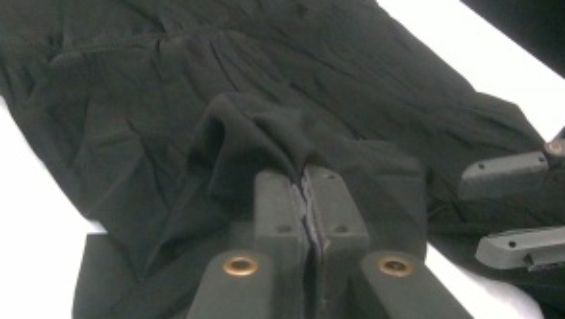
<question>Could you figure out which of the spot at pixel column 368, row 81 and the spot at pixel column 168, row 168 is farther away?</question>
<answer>the spot at pixel column 368, row 81</answer>
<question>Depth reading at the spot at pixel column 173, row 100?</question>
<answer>0.218 metres</answer>
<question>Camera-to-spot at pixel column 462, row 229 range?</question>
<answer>0.260 metres</answer>
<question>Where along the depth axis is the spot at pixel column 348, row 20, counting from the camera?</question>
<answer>0.347 metres</answer>
